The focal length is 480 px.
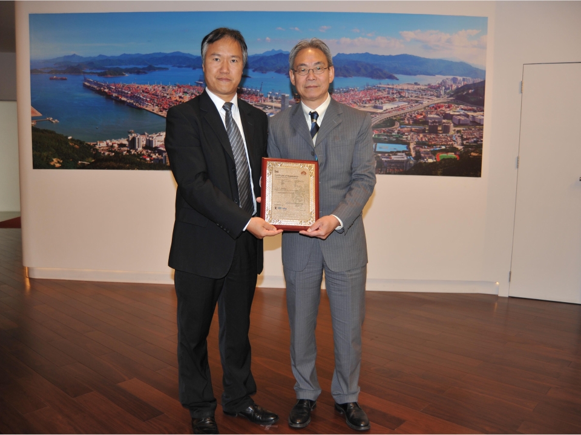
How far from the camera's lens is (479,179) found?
15.2 ft

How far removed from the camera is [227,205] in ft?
6.88

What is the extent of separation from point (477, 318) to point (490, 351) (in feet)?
2.45

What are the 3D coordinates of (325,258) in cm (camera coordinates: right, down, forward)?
(17, 20, 227)

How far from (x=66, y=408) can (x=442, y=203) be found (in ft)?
12.0

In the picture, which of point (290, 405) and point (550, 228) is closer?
point (290, 405)

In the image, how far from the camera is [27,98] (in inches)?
196

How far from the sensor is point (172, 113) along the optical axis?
2171mm

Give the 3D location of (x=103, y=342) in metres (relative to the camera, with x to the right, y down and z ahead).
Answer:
(-1.32, 0.88, 3.41)

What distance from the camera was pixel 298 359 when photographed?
2.37 m

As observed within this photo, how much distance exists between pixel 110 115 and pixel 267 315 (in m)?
2.64

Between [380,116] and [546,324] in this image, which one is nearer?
[546,324]

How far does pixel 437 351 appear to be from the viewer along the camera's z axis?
10.7 ft

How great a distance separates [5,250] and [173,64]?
390 centimetres

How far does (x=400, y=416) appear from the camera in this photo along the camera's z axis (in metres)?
2.43

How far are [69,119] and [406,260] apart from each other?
373cm

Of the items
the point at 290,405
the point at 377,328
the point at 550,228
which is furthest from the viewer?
the point at 550,228

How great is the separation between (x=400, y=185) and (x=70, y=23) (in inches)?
146

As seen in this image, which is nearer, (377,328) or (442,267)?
(377,328)

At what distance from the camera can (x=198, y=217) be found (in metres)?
2.20

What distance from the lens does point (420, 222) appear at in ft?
15.6

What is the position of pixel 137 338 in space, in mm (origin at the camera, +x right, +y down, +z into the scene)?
(-1109, 878, 3484)

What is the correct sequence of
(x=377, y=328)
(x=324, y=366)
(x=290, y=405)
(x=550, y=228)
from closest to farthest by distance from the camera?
(x=290, y=405) < (x=324, y=366) < (x=377, y=328) < (x=550, y=228)
